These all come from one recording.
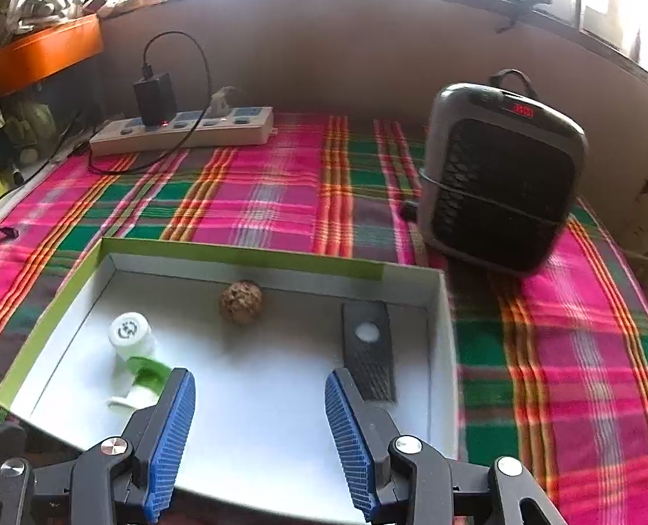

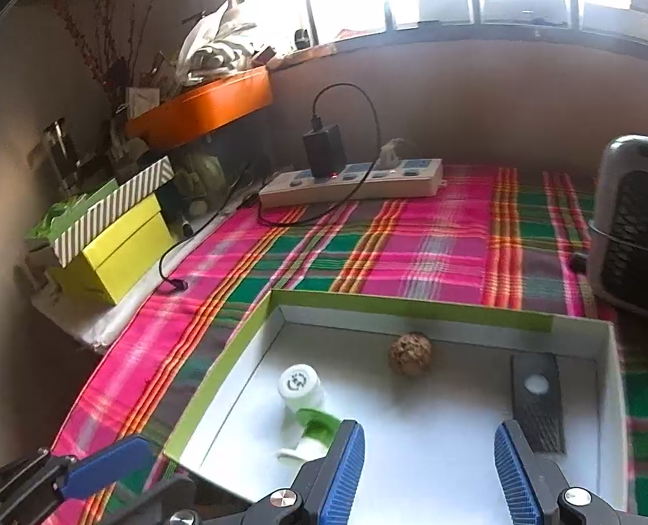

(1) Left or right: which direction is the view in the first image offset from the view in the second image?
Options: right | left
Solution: right
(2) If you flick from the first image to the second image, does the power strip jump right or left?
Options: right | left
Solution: right
